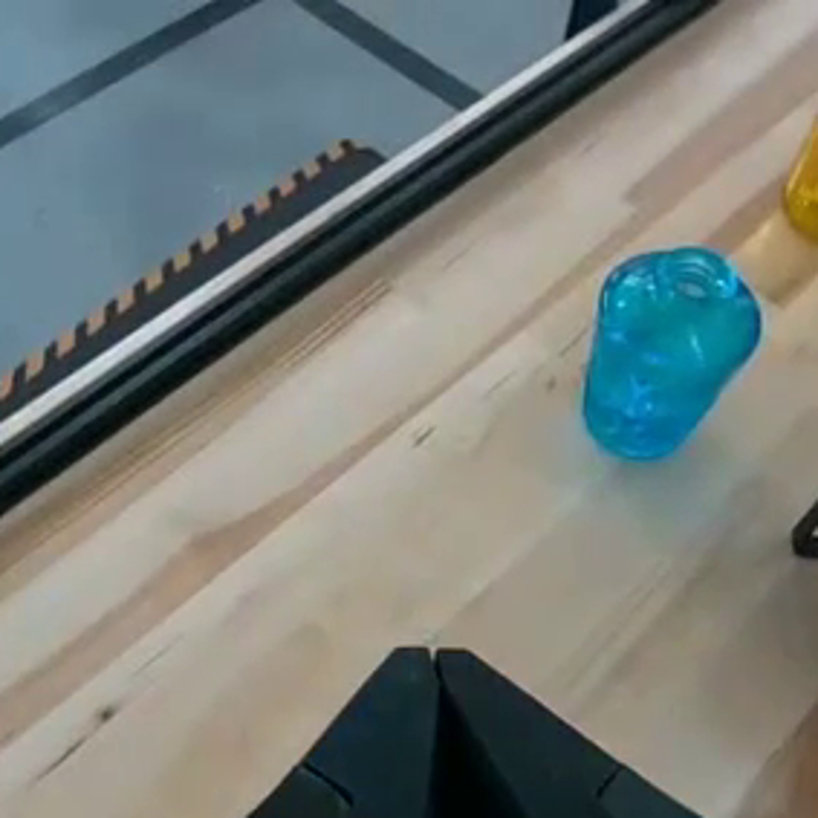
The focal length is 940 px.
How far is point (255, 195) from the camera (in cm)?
177.3
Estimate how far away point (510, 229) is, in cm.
53.1
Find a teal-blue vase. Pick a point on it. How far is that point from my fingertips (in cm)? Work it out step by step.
Where the fingertips would meet: at (442, 692), depth ≈ 11.0 cm
Teal-blue vase: at (680, 313), depth ≈ 38.8 cm
Forward = object depth - fingertip depth = 38.8 - 11.0 = 27.8 cm
Right of the fingertips ≈ 12.5 cm
Down from the fingertips ≈ -10.8 cm
Straight-line distance = √(forward² + right² + down²) = √(27.8² + 12.5² + (-10.8)²) = 32.3 cm
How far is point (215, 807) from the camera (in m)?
0.379
